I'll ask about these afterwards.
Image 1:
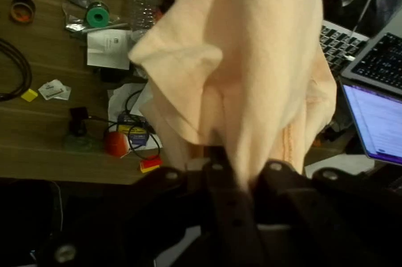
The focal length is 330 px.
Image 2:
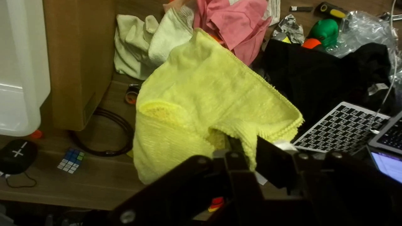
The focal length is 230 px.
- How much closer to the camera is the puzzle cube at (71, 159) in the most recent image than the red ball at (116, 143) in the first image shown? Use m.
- 0.183 m
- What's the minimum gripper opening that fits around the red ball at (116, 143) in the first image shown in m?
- approx. 0.072 m
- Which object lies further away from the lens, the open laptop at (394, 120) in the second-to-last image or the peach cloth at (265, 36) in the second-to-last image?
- the open laptop
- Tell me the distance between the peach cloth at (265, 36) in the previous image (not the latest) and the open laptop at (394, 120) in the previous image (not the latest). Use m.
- approx. 0.861 m
